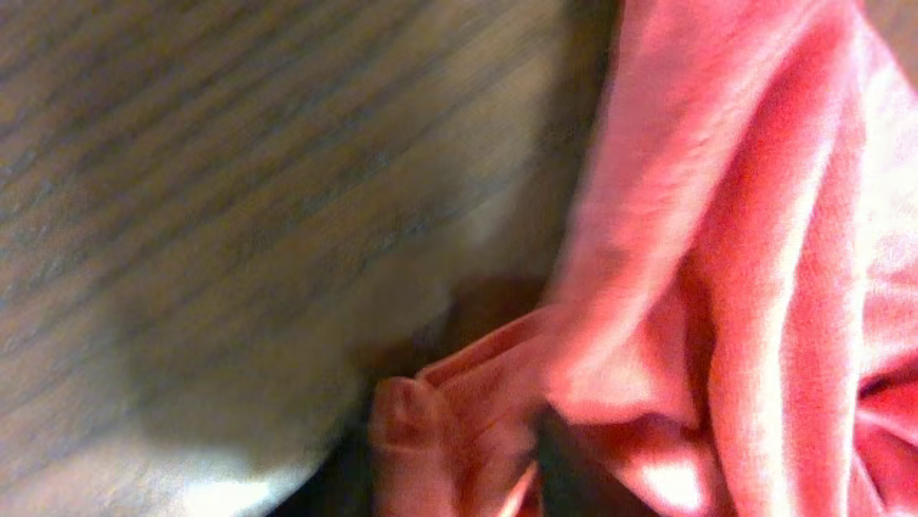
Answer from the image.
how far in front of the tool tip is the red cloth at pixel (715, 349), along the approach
0.006 meters.
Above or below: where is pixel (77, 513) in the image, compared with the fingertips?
Below.
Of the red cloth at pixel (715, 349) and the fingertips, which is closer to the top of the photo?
The red cloth at pixel (715, 349).
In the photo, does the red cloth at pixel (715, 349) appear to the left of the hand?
Nope.
